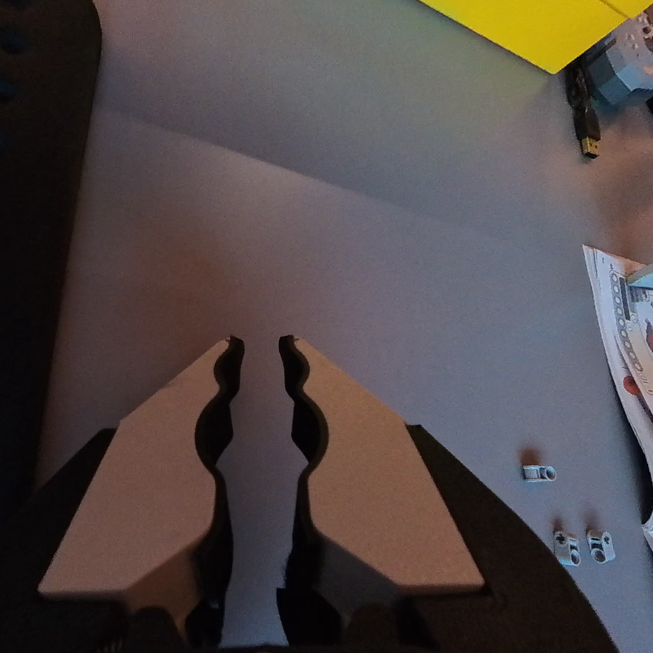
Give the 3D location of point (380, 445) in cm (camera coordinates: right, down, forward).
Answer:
(1.0, 2.5, 9.0)

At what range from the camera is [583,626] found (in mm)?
60

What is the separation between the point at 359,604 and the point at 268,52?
10.11 inches

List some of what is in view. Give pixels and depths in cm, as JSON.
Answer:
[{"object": "grey block", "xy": [630, 71], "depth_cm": 38.6}, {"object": "bare grey table", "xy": [367, 227], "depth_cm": 23.4}]

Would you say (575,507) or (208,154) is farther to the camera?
(575,507)

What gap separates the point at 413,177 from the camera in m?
0.266

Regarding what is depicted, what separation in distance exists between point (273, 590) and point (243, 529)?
25mm

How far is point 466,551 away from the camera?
2.70 inches

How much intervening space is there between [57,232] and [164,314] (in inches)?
1.76

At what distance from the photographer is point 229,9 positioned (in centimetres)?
23.7

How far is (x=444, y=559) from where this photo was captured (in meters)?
0.067

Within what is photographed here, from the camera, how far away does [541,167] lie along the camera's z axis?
338mm

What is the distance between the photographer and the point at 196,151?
0.197m

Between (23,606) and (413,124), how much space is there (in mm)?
292

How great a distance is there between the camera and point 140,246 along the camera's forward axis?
6.57 inches

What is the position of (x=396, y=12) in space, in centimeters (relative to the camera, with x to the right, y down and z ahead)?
(3.9, -19.4, 31.2)

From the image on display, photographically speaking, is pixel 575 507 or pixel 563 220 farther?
pixel 563 220
